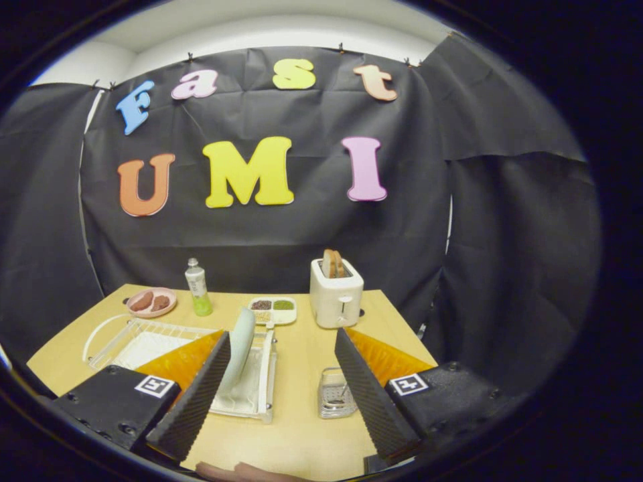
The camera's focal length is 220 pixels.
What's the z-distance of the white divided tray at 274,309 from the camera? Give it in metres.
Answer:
0.626 metres
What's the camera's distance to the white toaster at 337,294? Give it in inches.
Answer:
20.8 inches
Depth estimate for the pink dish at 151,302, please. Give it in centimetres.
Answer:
55.8 centimetres
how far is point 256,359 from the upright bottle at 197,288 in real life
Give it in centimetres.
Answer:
30.9 centimetres
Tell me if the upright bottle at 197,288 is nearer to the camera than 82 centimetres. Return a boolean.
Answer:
true
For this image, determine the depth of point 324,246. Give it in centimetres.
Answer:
82.4 centimetres
